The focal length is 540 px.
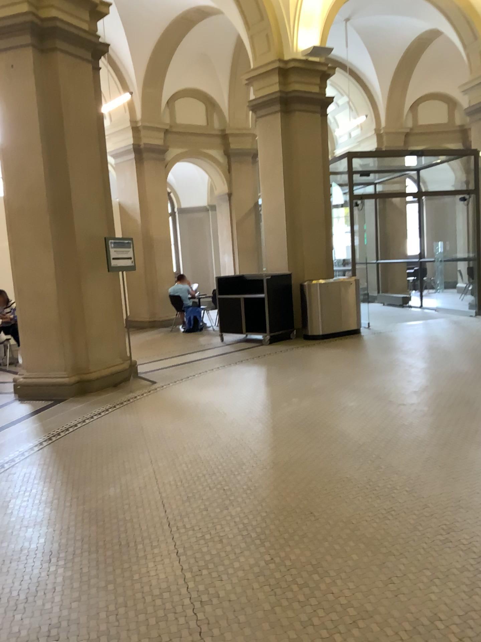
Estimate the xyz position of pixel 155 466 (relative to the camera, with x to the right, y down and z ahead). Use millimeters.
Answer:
(-619, 1057, 3844)

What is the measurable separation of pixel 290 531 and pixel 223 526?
1.23 ft

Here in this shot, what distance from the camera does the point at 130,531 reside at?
116 inches

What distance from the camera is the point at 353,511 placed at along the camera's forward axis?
9.81 feet

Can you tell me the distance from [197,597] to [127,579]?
1.24ft

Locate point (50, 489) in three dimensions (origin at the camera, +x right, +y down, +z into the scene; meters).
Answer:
(-1.28, 1.13, 3.57)

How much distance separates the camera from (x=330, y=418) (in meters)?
4.59

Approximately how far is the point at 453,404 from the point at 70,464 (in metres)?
3.23

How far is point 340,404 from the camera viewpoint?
498 cm

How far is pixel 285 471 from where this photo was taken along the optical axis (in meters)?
3.61

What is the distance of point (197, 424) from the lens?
477cm

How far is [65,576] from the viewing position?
2553mm

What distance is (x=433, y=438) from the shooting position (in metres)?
3.97

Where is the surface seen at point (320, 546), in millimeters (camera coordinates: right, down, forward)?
(393, 1129, 2656)

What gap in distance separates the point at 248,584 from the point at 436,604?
31.2 inches

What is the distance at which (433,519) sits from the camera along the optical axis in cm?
285
